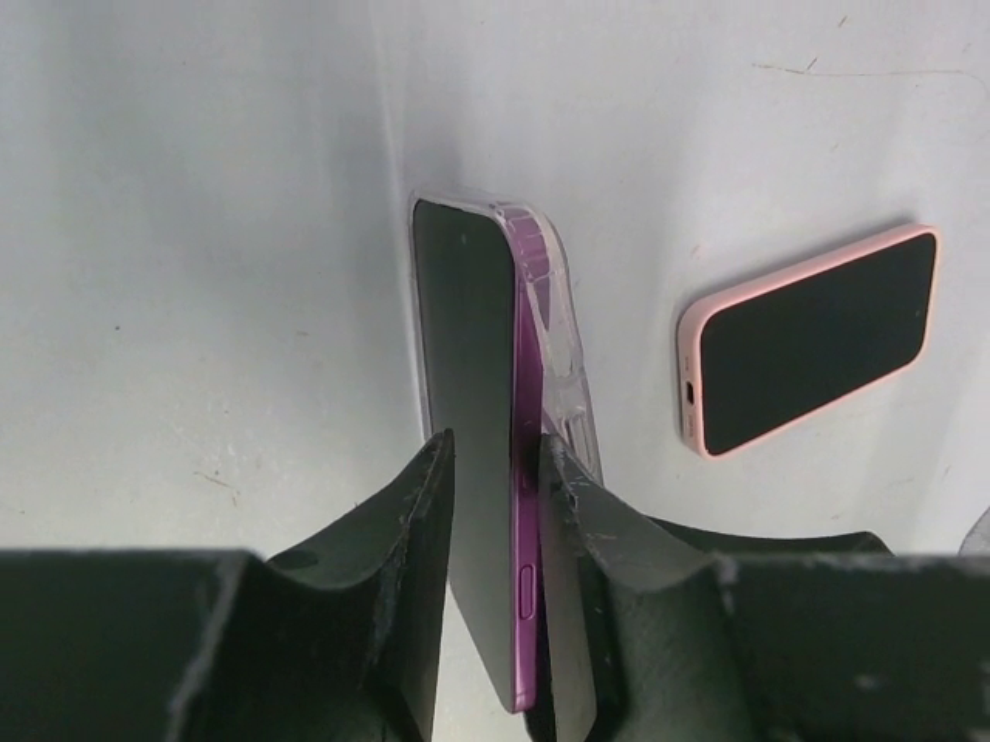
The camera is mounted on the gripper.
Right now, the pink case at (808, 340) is 18.7 centimeters from the gripper tips.
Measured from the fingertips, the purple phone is 1.9 centimeters away.
